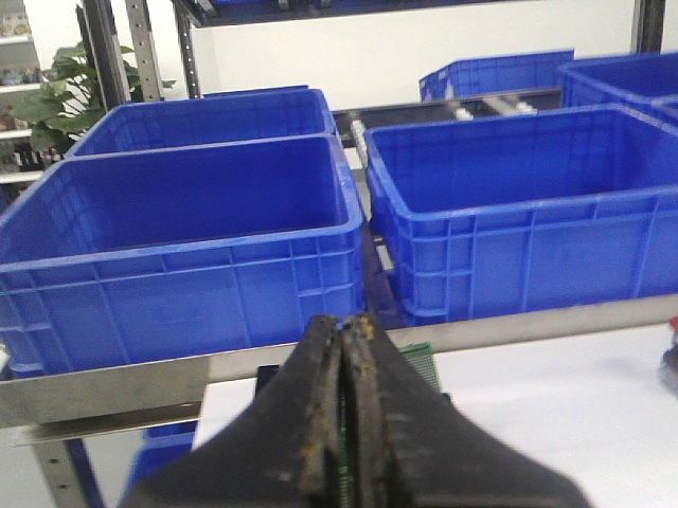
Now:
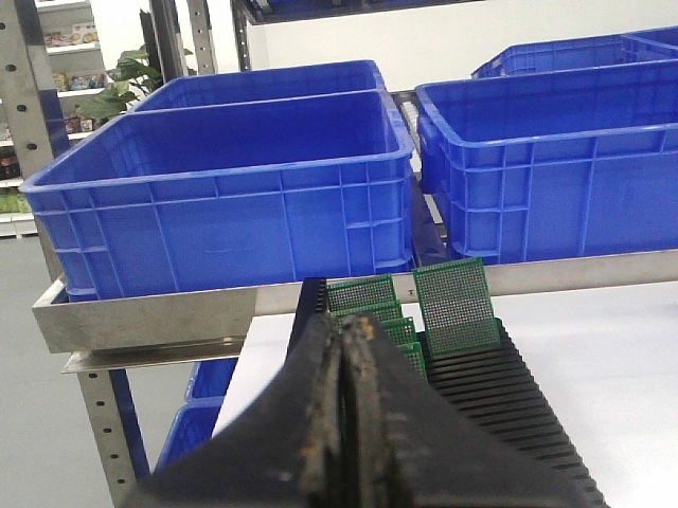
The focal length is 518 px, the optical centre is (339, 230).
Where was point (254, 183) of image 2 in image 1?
[204, 258]
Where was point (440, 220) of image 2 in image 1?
[390, 265]
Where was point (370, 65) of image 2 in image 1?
[318, 96]
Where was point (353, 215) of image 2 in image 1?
[304, 283]
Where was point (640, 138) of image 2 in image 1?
[574, 209]
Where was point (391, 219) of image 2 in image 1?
[342, 285]
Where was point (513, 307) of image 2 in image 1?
[461, 366]
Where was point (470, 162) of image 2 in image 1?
[417, 231]
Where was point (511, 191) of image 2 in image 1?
[456, 256]
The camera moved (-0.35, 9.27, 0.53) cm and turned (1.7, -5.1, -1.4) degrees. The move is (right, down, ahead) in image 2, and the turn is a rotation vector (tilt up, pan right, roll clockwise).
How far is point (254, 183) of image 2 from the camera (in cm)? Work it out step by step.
In image 1: (204, 258)
Lens distortion: small
Corrected for the turn = (204, 258) rotated by (-1.7, 5.1, 1.4) degrees = (251, 270)
Shift in y = 270 − 183 = 87 px
Pixels from centre = 270 − 230 = 40 px
Depth = (focal length × move down − pixels from centre × move ahead) ÷ shift = (518 × 9.27 − 40 × 0.53) ÷ 87 = (4801.86 − 21.2) ÷ 87 = 4780.66 ÷ 87 = 55.0 cm
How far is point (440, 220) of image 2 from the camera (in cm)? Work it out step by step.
In image 1: (390, 265)
Lens distortion: small
Corrected for the turn = (390, 265) rotated by (-1.7, 5.1, 1.4) degrees = (436, 283)
Shift in y = 283 − 220 = 63 px
Pixels from centre = 283 − 230 = 53 px
Depth = (focal length × move down − pixels from centre × move ahead) ÷ shift = (518 × 9.27 − 53 × 0.53) ÷ 63 = (4801.86 − 28.09) ÷ 63 = 4773.77 ÷ 63 = 75.8 cm
